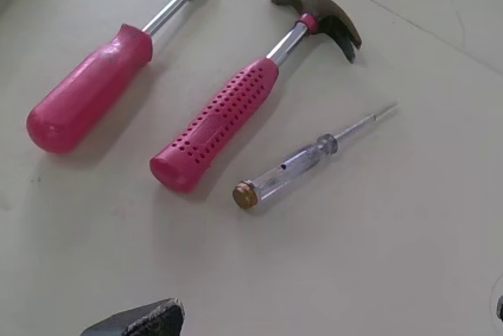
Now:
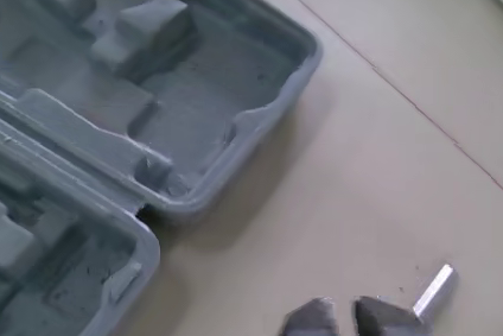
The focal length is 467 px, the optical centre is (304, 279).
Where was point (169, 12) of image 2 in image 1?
out of view
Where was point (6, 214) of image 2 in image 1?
out of view
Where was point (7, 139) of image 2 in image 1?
out of view
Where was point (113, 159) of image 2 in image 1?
out of view
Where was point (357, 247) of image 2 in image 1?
out of view
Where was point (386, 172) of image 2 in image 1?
out of view
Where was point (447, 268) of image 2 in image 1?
out of view
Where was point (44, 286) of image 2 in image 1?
out of view
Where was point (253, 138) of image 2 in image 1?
out of view
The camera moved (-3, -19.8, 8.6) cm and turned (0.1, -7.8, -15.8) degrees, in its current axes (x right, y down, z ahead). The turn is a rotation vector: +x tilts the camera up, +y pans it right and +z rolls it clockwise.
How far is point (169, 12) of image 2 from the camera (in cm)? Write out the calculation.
Match in image 1: out of view, so can't triangulate
Estimated depth ≈ 21.3 cm
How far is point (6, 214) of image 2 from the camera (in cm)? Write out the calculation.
Match in image 1: out of view, so can't triangulate
Estimated depth ≈ 16.2 cm
